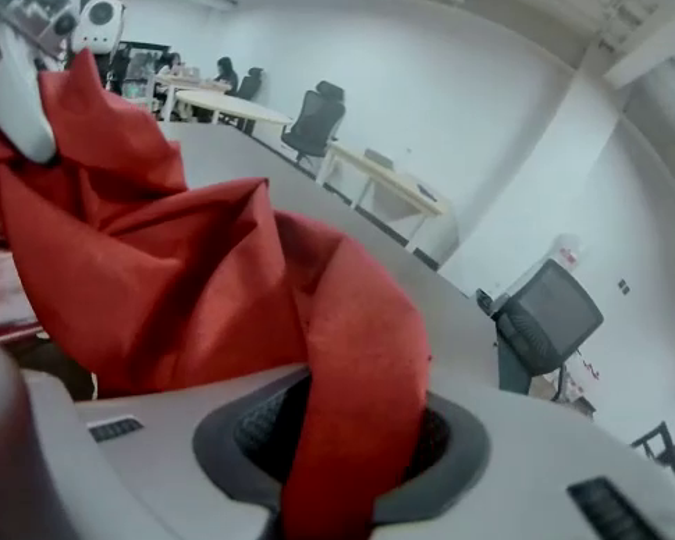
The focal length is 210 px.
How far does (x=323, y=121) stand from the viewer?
2.174m

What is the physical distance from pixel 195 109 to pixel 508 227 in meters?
4.212

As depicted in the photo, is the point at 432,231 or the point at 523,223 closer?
the point at 523,223

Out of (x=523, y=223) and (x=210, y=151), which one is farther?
(x=523, y=223)

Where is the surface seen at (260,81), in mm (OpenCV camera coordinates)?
(-1221, -2932, 2489)

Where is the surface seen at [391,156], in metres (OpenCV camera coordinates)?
(0.597, -1.253, 2.097)

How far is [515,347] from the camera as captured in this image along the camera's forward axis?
94.2 cm

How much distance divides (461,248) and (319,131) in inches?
81.56

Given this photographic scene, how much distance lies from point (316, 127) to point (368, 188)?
3.197 ft

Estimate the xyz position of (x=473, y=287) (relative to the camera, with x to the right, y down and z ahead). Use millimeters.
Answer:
(1452, 196, 2000)

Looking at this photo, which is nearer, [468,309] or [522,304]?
[468,309]

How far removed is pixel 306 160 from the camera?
2.504 meters

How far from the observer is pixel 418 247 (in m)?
2.347

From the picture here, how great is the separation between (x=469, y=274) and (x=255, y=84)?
156.99 inches

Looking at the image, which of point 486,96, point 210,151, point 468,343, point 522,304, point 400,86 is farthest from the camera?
point 400,86

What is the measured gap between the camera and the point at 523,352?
0.898 meters

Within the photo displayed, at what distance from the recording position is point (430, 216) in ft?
4.118

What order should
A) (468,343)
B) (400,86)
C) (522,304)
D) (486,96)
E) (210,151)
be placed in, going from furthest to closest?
(400,86) → (486,96) → (522,304) → (210,151) → (468,343)

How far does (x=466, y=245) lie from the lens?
1832 millimetres

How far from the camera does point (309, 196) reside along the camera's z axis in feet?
1.731

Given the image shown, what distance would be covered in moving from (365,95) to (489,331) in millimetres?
2602

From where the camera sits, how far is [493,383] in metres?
0.306

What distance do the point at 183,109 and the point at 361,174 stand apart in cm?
326.8
